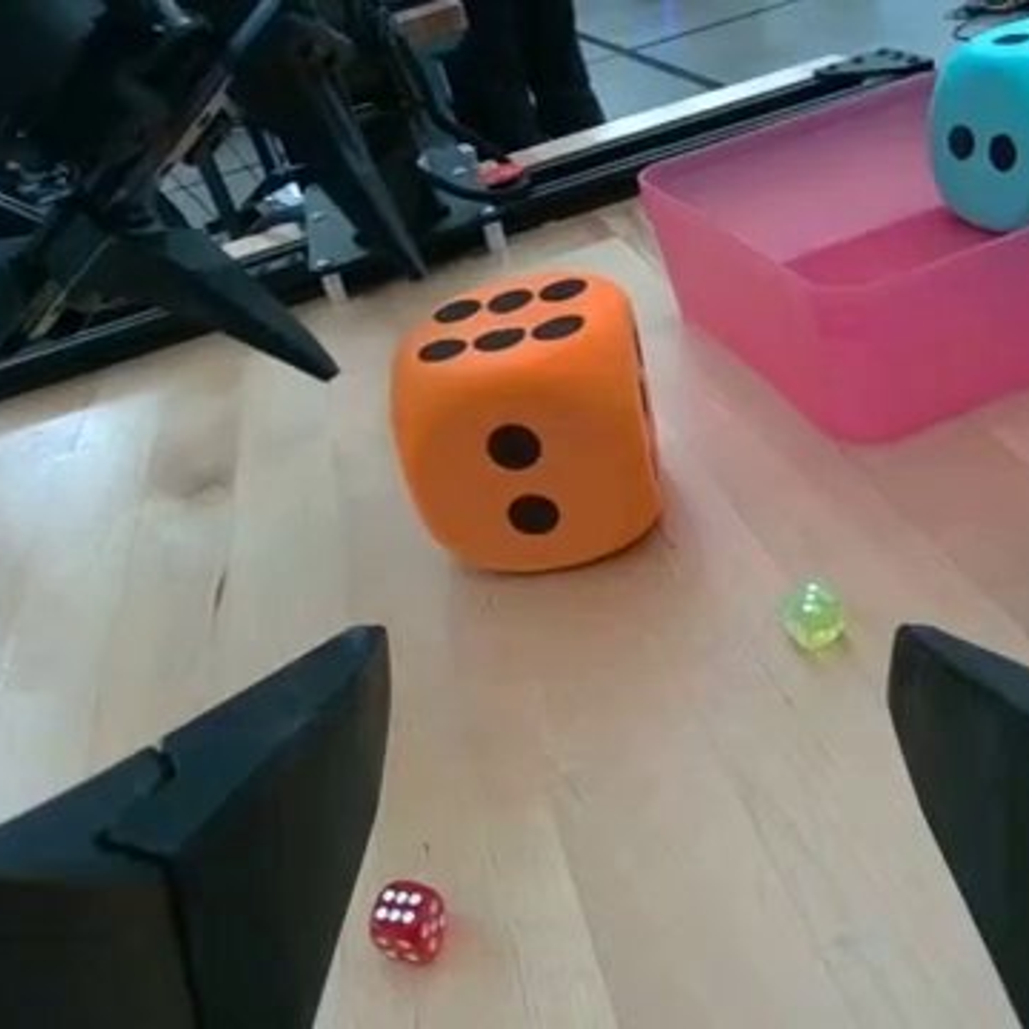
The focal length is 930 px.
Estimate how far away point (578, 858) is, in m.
0.233
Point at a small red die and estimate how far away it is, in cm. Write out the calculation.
Pixel: (407, 904)
Edge pixels: (407, 881), (407, 958)
Size in the image = 958 - 881 = 77 px
True size ≈ 1.7 cm
Depth = focal length · true size / size in the image = 930 · 1.7 / 77 = 20.5 cm
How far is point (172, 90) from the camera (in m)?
0.272
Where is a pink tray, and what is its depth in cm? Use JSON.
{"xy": [896, 312], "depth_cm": 31.1}
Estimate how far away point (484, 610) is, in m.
0.317
